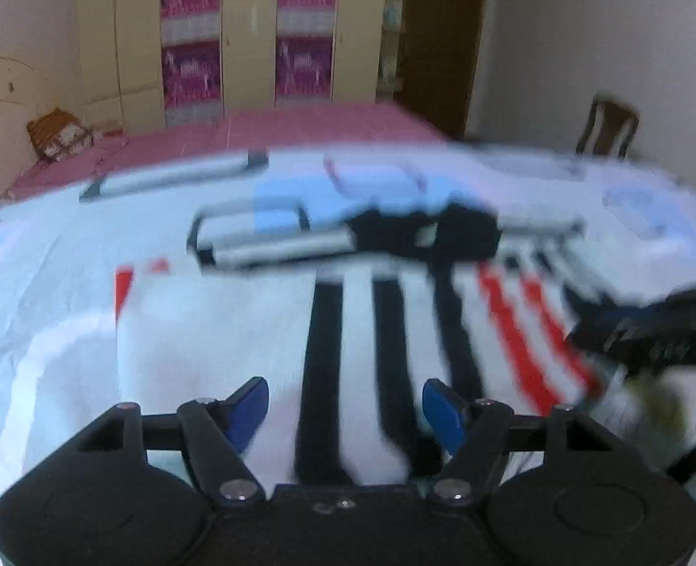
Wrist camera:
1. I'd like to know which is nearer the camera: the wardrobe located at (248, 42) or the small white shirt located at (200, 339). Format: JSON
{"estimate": "small white shirt"}
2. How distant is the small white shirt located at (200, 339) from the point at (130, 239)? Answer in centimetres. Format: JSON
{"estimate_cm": 16.6}
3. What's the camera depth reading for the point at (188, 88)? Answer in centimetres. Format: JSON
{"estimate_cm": 192.3}
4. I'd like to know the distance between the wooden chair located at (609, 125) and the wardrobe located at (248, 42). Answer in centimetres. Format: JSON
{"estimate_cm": 240.6}
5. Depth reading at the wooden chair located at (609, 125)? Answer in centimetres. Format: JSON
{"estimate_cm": 176.6}
